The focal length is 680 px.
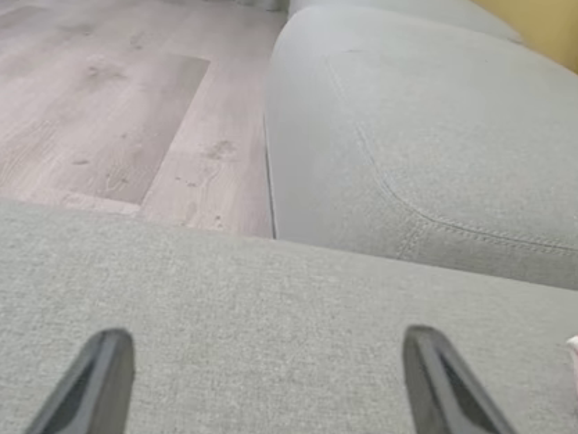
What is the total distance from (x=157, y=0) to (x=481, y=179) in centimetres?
280.4

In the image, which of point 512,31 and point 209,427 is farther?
point 512,31

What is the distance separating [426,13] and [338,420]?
63.51 inches

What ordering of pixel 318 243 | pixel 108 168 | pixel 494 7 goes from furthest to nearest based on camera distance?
pixel 494 7, pixel 108 168, pixel 318 243

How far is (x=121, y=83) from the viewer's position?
1.851 meters

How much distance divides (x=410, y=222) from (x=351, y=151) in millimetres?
169

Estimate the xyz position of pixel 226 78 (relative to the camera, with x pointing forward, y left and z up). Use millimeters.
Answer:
(2134, 194, 422)

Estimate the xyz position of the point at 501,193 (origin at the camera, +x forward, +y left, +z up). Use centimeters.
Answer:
(59.3, -18.1, 1.9)

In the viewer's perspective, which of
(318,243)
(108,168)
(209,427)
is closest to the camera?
(209,427)

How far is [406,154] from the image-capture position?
0.659 metres

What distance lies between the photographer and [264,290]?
1.025 feet

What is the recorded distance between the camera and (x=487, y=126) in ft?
2.398

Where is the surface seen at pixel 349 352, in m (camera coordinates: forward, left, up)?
(0.270, -0.024, -0.055)

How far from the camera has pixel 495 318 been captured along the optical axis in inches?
13.06

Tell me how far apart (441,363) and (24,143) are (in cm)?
139.1

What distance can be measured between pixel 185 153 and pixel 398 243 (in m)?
0.991

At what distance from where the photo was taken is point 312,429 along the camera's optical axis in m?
0.223

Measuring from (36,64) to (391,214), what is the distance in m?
1.532

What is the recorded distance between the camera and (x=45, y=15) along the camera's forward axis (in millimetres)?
2385

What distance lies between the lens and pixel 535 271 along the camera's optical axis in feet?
1.825

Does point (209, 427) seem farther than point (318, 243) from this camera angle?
No

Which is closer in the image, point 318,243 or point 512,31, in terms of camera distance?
point 318,243

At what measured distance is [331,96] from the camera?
89.2 centimetres
